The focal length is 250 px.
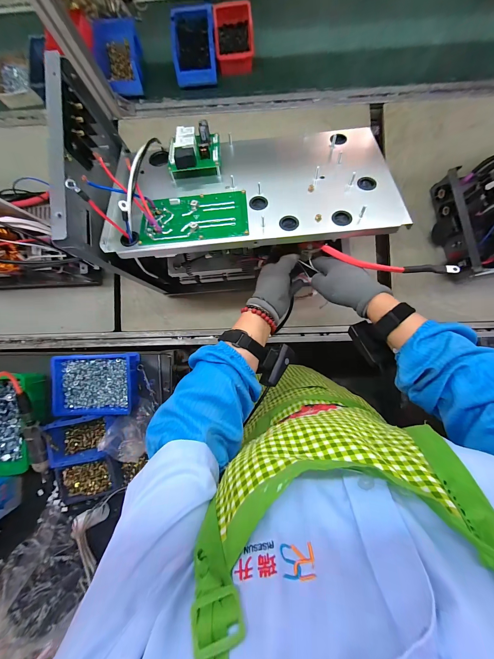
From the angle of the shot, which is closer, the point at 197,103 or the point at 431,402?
the point at 431,402

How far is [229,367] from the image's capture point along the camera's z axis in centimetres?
34.3

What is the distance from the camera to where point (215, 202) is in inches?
16.41

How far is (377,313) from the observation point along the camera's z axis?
363mm

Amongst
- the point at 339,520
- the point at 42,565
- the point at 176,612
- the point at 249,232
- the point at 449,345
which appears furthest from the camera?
the point at 42,565

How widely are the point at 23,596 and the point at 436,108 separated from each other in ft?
5.176

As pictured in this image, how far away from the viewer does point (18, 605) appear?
562mm

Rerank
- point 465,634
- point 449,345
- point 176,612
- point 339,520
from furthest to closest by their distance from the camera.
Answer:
point 449,345, point 339,520, point 176,612, point 465,634

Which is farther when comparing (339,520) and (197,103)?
(197,103)

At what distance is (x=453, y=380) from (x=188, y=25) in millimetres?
999

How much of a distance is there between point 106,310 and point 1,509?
534 mm

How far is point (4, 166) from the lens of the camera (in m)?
0.804

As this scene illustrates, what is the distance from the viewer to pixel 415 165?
67.2 centimetres

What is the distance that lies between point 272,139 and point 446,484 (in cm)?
87.7

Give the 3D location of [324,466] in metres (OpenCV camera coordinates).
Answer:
(0.053, 0.093, 0.169)

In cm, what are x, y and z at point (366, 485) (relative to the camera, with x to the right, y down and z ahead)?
(9.0, 11.8, 19.0)

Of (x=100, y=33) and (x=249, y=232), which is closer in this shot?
(x=249, y=232)

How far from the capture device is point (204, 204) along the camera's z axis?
16.30 inches

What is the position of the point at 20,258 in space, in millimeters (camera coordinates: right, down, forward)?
(-549, -171, 608)

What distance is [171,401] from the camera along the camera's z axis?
1.027ft

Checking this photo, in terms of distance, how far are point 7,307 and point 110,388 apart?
429mm

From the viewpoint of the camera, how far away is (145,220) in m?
0.408

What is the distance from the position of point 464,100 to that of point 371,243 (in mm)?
439
